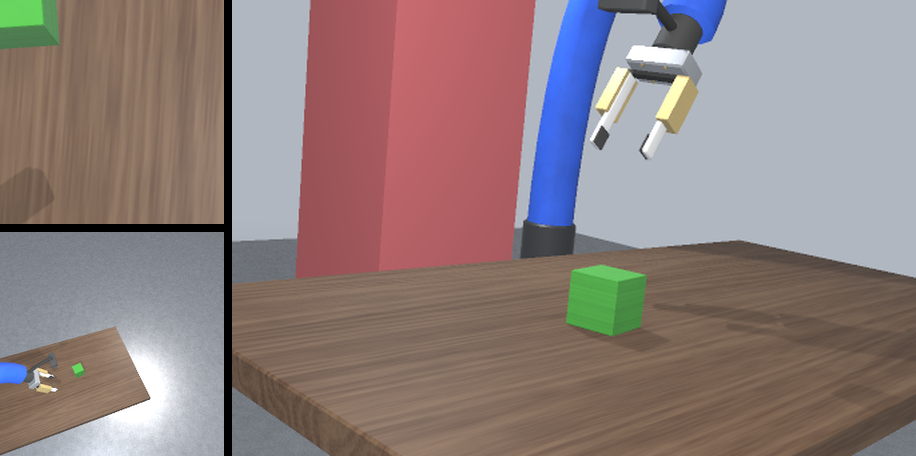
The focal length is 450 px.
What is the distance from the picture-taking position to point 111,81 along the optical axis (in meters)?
0.323

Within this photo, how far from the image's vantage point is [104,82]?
0.323 m

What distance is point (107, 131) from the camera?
32.0cm

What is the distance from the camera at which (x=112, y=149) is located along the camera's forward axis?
319mm

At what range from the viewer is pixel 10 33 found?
28.7 centimetres

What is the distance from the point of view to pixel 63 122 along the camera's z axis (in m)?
0.323
